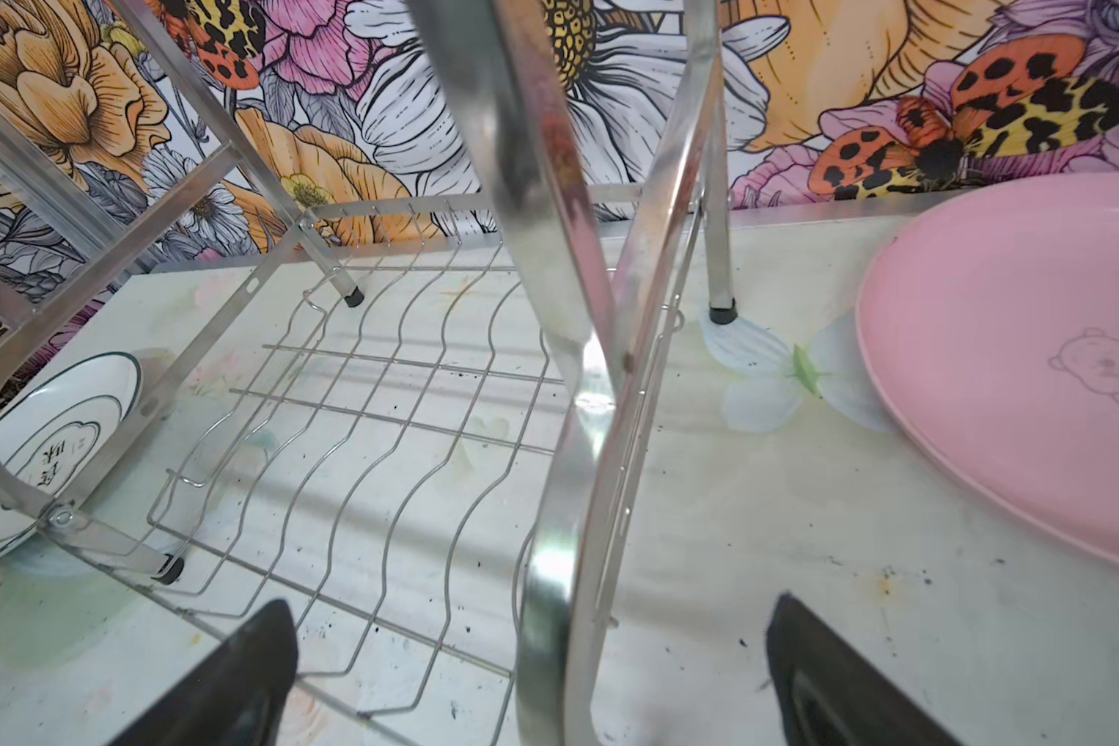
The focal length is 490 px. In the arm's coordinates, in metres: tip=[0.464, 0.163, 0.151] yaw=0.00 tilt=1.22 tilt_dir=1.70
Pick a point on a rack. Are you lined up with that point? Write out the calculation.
Rack: pixel (218, 576)
Going straight down, the gripper lands at: (531, 632)
Offset right in the picture ≈ -0.251 m
Offset up in the picture ≈ 0.081 m
Picture right, in the arm's axes = (cos(yaw), sin(yaw)) = (cos(0.00), sin(0.00)) = (1.000, 0.000)
Picture up, in the arm's axes = (-sin(yaw), cos(yaw)) = (0.000, 1.000)
Move = offset right × picture right + offset up × picture up = -0.251 × (1.000, 0.000) + 0.081 × (0.000, 1.000) = (-0.251, 0.081) m
Target = tip + move = (0.464, 0.163) + (-0.251, 0.081) = (0.213, 0.244) m
Distance to move = √((-0.251)² + 0.081²) = 0.264 m
Lined up (within 0.02 m)? 0.264 ≥ 0.02, so no
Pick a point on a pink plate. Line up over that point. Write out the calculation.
Pink plate: pixel (1054, 301)
Going straight down, the gripper lands at: (531, 632)
Offset right in the picture ≈ 0.225 m
Offset up in the picture ≈ 0.149 m
Picture right, in the arm's axes = (cos(yaw), sin(yaw)) = (cos(0.00), sin(0.00)) = (1.000, 0.000)
Picture up, in the arm's axes = (-sin(yaw), cos(yaw)) = (0.000, 1.000)
Move = offset right × picture right + offset up × picture up = 0.225 × (1.000, 0.000) + 0.149 × (0.000, 1.000) = (0.225, 0.149) m
Target = tip + move = (0.464, 0.163) + (0.225, 0.149) = (0.689, 0.312) m
Distance to move = √(0.225² + 0.149²) = 0.270 m
Lined up before moving (within 0.02 m)? 0.270 ≥ 0.02, so no
